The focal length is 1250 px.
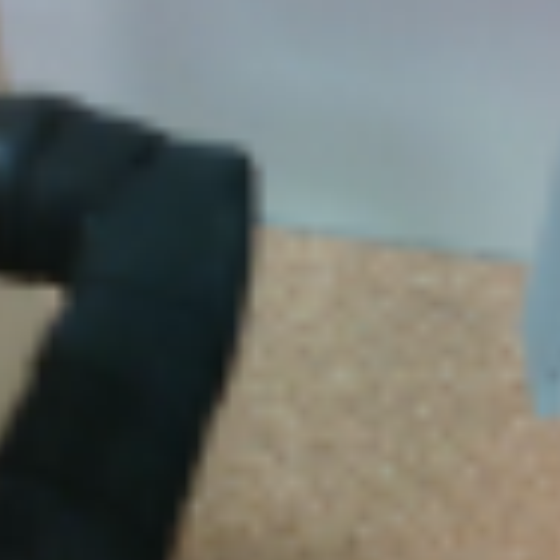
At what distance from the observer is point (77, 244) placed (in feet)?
0.703

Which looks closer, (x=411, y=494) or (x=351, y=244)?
(x=411, y=494)

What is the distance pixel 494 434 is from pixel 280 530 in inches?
2.96

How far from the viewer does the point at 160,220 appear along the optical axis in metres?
0.210

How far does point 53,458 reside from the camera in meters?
0.176

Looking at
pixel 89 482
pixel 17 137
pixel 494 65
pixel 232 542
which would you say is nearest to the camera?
pixel 89 482

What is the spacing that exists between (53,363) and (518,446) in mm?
222

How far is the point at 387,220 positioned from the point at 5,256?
24.9 centimetres

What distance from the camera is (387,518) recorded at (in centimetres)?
36.0

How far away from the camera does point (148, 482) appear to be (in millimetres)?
179

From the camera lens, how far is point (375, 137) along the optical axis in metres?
0.449

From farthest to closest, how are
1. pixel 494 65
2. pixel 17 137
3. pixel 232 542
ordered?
pixel 494 65, pixel 232 542, pixel 17 137

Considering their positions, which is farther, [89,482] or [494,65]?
[494,65]

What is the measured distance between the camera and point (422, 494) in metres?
0.367

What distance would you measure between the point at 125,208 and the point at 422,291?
0.744 feet

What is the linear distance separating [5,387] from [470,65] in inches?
7.80

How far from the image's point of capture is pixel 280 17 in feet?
1.423

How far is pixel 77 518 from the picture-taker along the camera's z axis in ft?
0.559

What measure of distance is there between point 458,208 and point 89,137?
9.84 inches

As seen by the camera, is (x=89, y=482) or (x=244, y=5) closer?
(x=89, y=482)

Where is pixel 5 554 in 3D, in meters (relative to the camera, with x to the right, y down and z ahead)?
(-0.036, 0.037, 0.166)

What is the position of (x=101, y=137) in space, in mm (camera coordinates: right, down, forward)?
(-32, -25, 224)

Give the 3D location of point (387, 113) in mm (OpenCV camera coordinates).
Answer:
(38, -59, 442)
